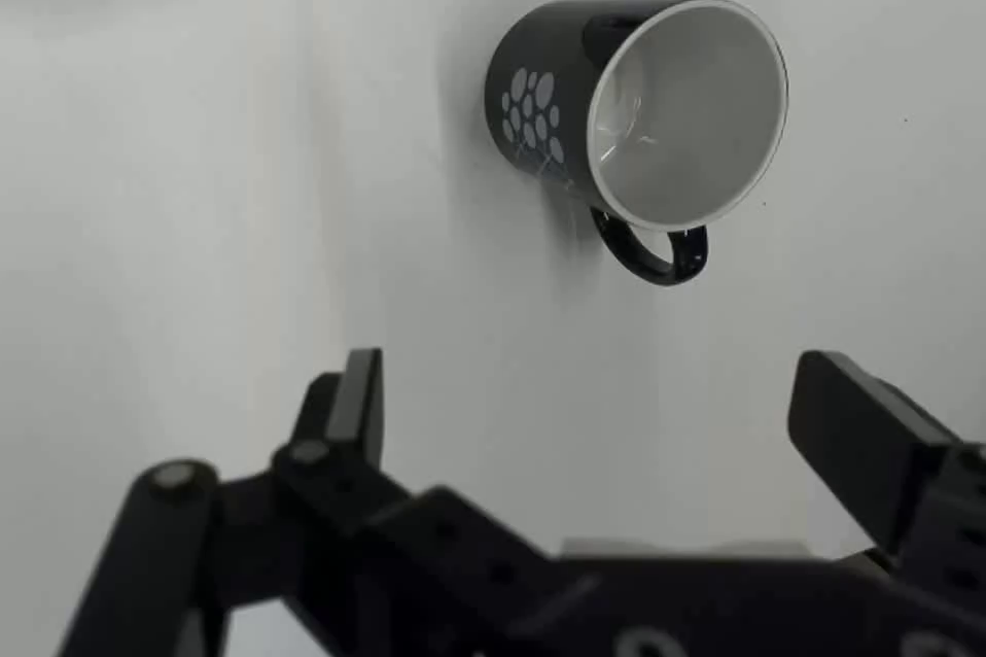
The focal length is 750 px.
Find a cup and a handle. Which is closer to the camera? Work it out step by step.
Cup: pixel (634, 81), depth: about 36.8 cm
Handle: pixel (666, 274), depth: about 32.0 cm
Depths: 32.0 < 36.8
Closer: handle
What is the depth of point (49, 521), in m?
0.35
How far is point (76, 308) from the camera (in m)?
0.32
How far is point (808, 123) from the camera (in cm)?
41.3
